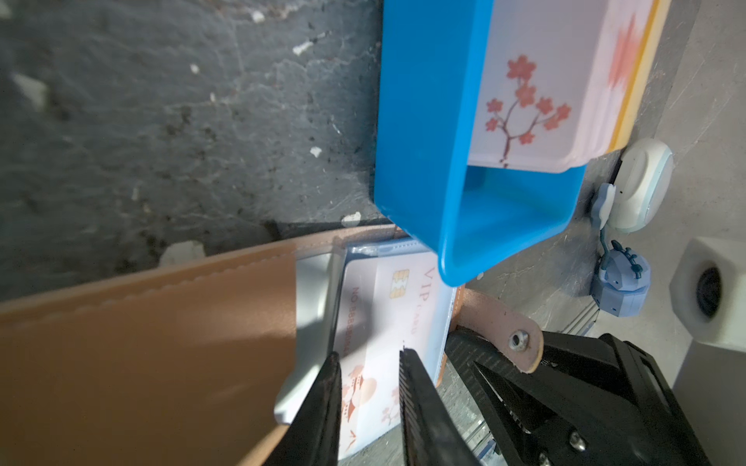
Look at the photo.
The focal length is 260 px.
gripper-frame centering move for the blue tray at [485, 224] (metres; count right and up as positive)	[+0.04, +0.04]
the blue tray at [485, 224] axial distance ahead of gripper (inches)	1
